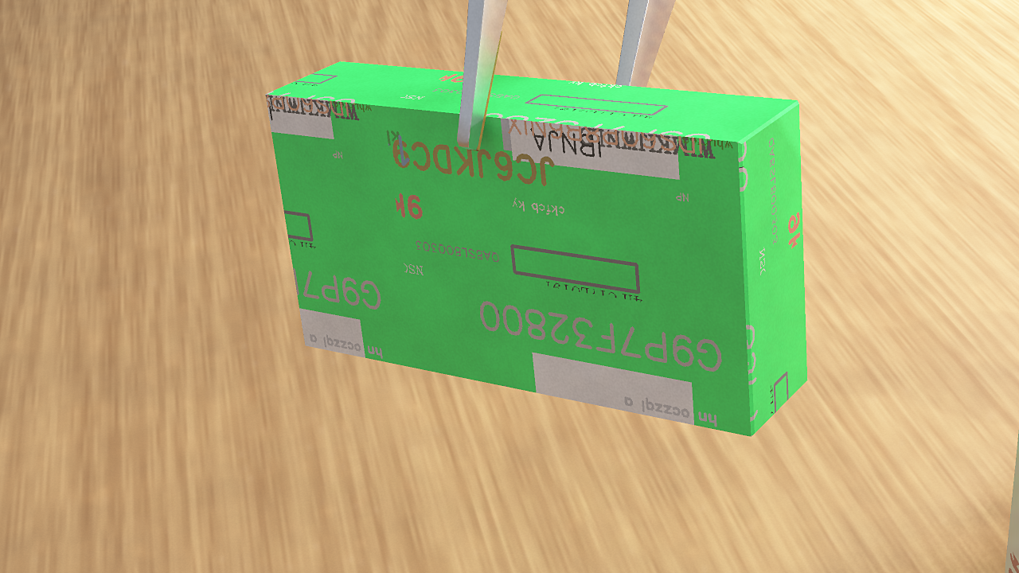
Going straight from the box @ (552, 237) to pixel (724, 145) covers 6.9 cm.
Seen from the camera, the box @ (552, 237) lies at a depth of 50.0 cm.
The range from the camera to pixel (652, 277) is 48.6 cm.
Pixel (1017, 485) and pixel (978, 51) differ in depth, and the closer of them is pixel (1017, 485).
